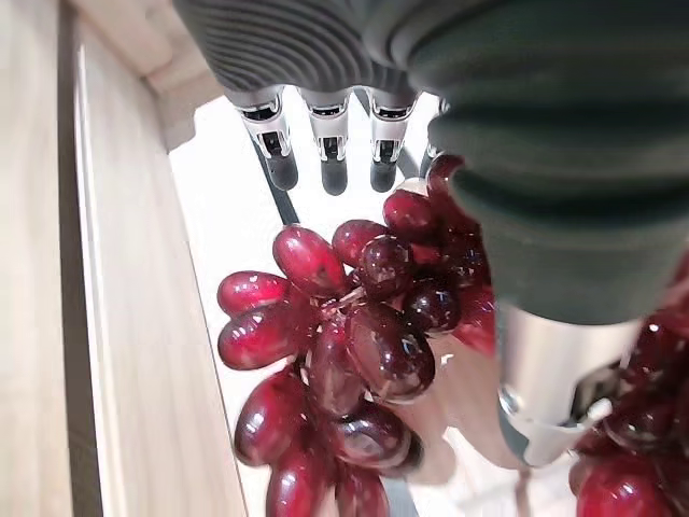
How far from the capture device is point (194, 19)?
7.0 centimetres

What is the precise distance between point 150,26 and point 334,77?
224mm

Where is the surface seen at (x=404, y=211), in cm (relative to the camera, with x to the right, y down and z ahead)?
(2.3, -3.0, 14.9)

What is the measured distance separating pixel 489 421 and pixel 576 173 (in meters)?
0.137

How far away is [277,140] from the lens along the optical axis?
0.139m

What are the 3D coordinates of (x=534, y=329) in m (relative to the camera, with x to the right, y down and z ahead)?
(0.034, 0.009, 0.062)

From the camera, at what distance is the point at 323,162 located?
0.156 m

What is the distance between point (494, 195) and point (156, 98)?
0.899ft

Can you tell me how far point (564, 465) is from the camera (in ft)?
0.454

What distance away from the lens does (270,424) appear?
126 mm

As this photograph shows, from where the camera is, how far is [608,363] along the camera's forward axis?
0.200ft

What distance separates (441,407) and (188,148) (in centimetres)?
24.9

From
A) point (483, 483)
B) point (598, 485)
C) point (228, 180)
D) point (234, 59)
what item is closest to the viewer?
point (234, 59)

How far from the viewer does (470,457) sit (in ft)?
0.492

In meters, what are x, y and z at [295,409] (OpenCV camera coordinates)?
(-0.022, 0.052, 0.134)

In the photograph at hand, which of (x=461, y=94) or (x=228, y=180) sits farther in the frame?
(x=228, y=180)

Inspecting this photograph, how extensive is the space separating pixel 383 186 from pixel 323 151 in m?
0.038

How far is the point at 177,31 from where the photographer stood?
0.237 meters

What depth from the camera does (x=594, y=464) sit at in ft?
0.381

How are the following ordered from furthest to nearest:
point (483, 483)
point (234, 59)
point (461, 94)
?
1. point (483, 483)
2. point (234, 59)
3. point (461, 94)

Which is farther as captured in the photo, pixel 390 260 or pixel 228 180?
pixel 228 180

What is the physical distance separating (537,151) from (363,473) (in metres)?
0.135

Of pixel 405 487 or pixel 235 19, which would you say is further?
pixel 405 487
